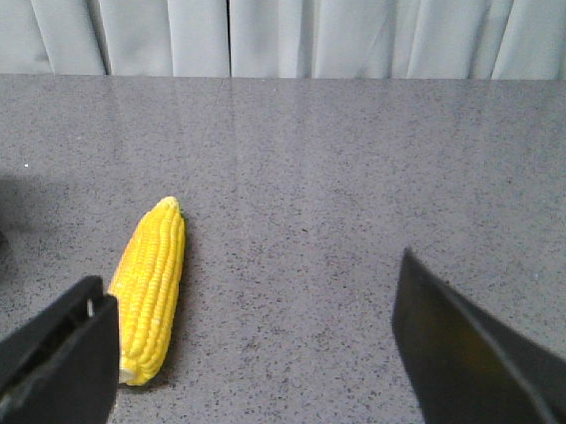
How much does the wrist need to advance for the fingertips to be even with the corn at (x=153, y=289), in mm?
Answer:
around 193 mm
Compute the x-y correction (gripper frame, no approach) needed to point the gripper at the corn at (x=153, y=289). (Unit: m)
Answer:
left by 0.067 m and down by 0.124 m
